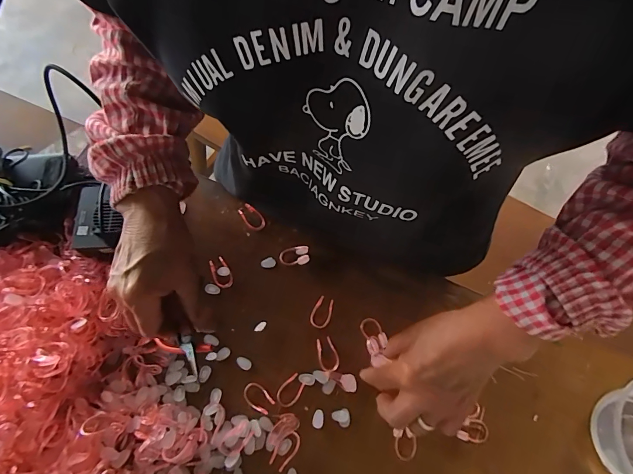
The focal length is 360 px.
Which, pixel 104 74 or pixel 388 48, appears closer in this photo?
pixel 388 48

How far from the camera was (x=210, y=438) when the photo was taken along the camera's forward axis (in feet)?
1.20

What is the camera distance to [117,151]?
0.947 feet

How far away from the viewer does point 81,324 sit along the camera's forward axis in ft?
1.21

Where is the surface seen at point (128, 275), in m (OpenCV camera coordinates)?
(-0.152, 0.031, 0.289)

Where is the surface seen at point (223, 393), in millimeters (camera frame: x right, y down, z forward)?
(-99, 167, 384)

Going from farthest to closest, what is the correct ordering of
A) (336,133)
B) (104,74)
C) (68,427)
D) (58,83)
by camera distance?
1. (58,83)
2. (68,427)
3. (104,74)
4. (336,133)

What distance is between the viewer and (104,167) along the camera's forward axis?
30.0 cm

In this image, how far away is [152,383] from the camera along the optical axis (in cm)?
38.1

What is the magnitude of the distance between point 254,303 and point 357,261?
0.13 metres

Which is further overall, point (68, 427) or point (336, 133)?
point (68, 427)

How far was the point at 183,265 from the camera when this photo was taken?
31.3 centimetres

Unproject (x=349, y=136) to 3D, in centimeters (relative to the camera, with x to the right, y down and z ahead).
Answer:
(1.8, -5.5, 20.0)

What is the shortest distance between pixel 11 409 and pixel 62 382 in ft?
0.14

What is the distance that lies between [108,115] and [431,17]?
281mm

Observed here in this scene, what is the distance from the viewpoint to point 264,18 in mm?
162

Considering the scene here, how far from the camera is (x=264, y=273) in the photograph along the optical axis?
17.10 inches

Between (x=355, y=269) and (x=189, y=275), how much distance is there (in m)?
0.19

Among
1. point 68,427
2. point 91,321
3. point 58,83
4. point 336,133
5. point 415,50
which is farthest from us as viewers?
point 58,83

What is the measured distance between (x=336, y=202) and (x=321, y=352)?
20.0 centimetres

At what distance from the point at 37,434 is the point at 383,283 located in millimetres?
372

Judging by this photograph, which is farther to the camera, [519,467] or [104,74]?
[519,467]

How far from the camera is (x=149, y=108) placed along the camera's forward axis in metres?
0.30
